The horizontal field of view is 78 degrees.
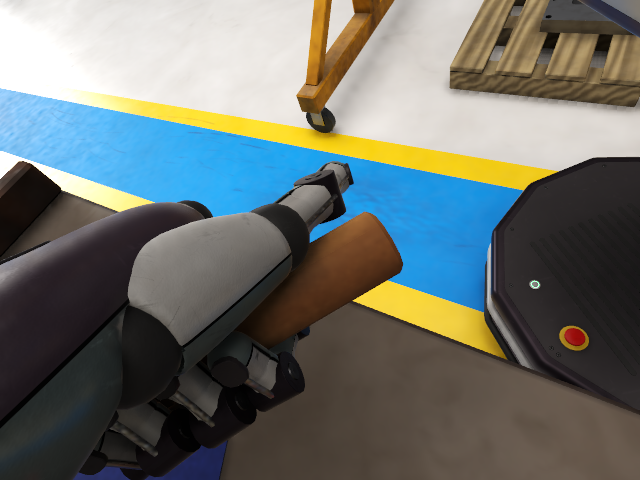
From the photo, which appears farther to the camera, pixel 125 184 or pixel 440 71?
pixel 125 184

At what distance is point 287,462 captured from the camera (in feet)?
0.679

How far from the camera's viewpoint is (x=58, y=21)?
9.936 feet

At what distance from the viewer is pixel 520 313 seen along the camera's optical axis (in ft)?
2.564

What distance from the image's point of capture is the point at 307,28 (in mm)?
2048

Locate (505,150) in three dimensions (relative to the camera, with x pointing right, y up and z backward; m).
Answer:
(0.620, 0.299, -1.315)

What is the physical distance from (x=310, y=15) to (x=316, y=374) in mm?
2278

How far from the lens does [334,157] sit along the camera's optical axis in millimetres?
1499

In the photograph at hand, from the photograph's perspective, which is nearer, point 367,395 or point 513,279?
point 367,395

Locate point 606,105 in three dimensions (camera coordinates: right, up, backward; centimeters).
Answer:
(95.2, 44.7, -130.8)

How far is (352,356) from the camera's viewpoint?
0.228 m

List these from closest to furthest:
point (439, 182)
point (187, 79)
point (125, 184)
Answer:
point (439, 182), point (125, 184), point (187, 79)

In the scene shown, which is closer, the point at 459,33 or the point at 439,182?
the point at 439,182

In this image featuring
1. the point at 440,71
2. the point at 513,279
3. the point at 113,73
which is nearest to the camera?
the point at 513,279

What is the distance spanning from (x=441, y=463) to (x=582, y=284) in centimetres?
75.0

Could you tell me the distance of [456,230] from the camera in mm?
1202

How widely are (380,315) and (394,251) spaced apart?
12.3 centimetres

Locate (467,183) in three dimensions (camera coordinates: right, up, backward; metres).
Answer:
(0.481, 0.184, -1.283)

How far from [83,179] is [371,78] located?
1.396m

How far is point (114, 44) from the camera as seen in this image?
254.6cm

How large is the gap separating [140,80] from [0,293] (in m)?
2.513

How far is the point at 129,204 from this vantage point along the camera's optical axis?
1.658m

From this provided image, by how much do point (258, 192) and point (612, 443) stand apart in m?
1.402
